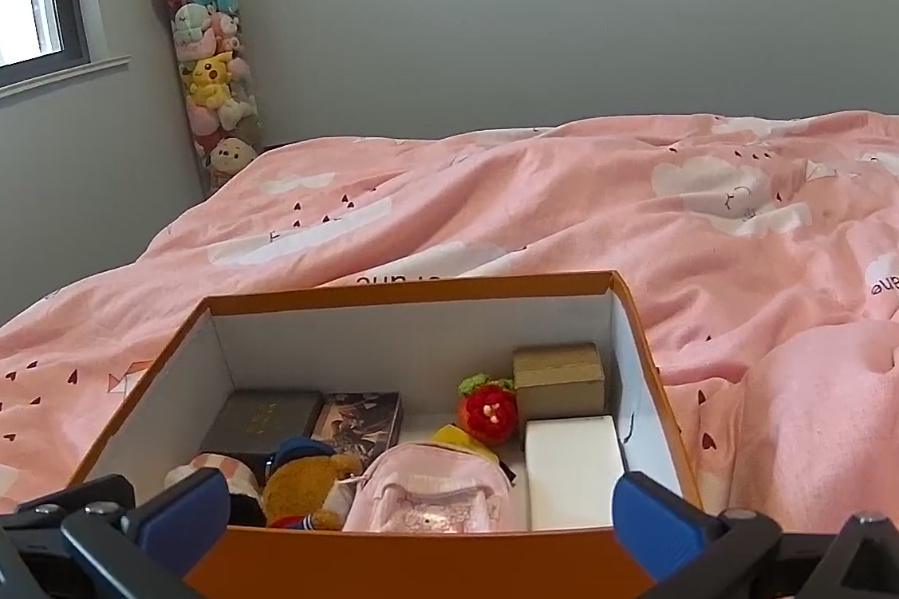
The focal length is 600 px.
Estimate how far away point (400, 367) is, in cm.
43.7
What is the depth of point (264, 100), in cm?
215.0
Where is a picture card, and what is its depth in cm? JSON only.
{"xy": [358, 426], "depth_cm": 41.9}
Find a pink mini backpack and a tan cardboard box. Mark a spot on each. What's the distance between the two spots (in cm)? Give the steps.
Pink mini backpack: pixel (430, 498), depth ≈ 30.7 cm
Tan cardboard box: pixel (559, 380), depth ≈ 38.0 cm
Offset across the image ≈ 10.2 cm
Depth offset = 38.0 − 30.7 = 7.3 cm
Straight-line distance = √(offset across the image² + depth offset²) = √(10.2² + 7.3²) = 12.5 cm
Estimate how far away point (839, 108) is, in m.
1.665
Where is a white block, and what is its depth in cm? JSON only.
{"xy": [573, 470], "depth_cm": 35.0}
